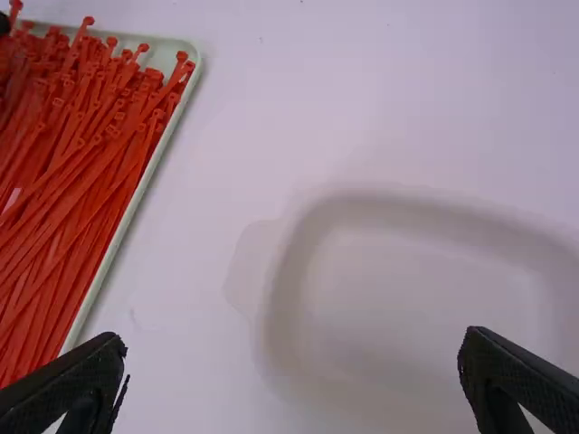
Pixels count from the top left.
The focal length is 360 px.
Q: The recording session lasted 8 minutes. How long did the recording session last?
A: The recording session lasted 8 minutes.
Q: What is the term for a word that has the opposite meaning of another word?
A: Such a word is called an antonym.
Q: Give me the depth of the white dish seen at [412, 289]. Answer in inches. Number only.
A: 9.4
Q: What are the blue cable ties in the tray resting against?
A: The cable ties in the tray are red rather than blue, and they rest against one another and the tray.
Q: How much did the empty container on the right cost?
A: The price of the container cannot be determined from the photo.
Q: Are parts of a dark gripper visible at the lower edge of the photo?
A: Yes, dark gripper fingers are visible in both lower corners.
